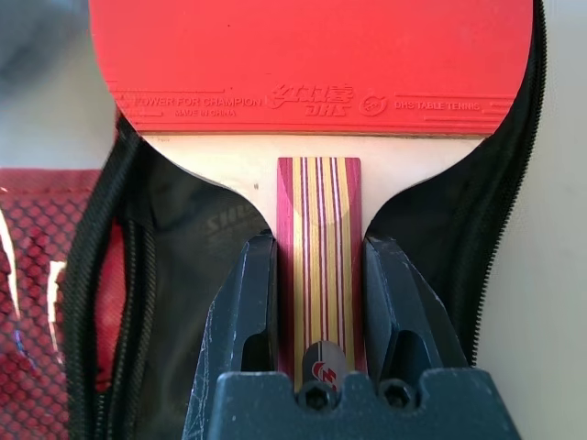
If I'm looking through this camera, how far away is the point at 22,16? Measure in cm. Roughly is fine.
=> 16 cm.
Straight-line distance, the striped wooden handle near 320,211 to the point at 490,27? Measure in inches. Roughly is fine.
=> 3 in.
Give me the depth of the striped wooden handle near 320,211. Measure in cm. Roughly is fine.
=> 10 cm.
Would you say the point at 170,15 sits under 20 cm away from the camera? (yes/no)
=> Yes.
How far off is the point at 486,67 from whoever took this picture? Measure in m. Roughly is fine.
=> 0.10 m.
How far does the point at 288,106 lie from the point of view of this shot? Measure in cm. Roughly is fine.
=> 10 cm.
